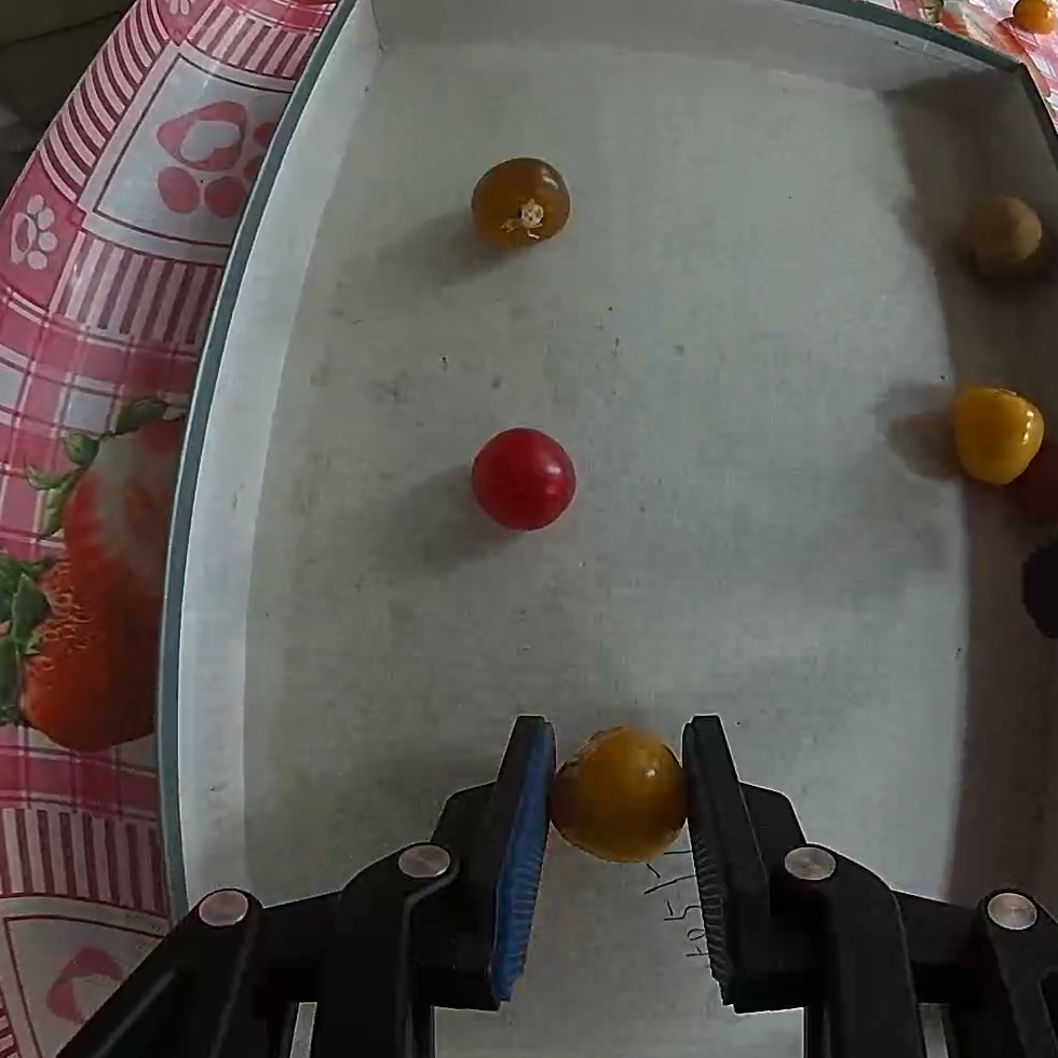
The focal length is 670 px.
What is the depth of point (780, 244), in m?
0.157
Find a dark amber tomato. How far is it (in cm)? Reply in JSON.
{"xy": [519, 201], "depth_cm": 13.2}
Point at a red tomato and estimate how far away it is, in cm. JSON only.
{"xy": [521, 479], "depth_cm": 12.6}
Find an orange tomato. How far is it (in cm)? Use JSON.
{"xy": [619, 794], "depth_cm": 10.8}
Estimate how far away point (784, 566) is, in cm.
14.6
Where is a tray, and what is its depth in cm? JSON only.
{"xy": [266, 282], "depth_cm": 12.7}
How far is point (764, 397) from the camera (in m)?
0.150
